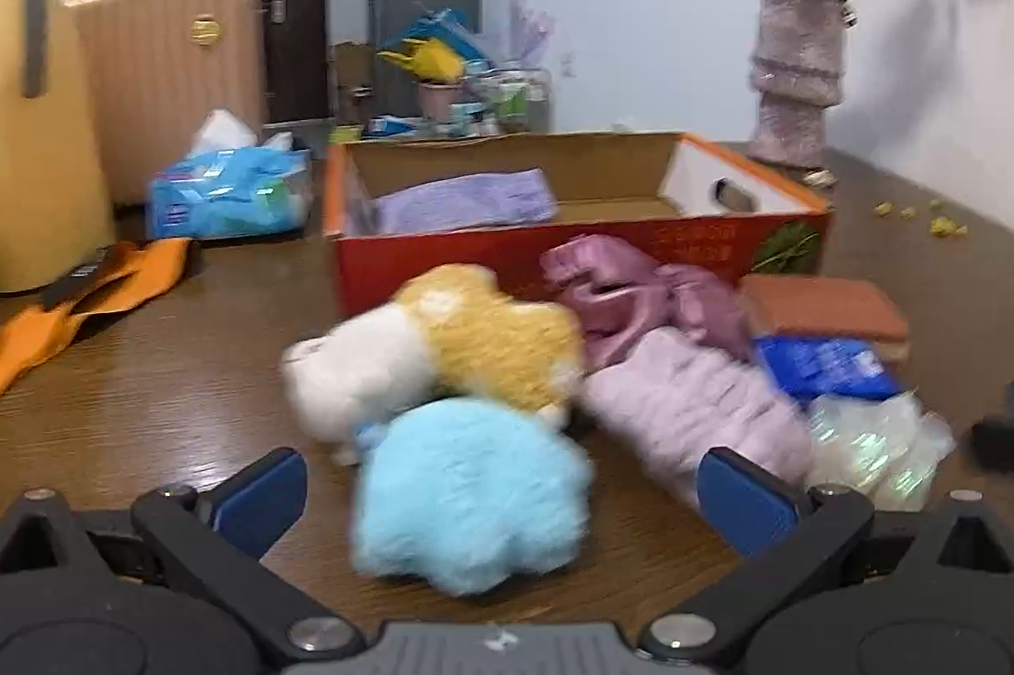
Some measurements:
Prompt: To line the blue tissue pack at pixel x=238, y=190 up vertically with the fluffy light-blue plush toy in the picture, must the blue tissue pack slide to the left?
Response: no

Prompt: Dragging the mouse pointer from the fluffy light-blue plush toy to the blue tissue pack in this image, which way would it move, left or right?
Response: left

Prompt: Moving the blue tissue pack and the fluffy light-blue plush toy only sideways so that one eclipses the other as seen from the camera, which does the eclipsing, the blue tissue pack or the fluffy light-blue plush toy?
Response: the fluffy light-blue plush toy

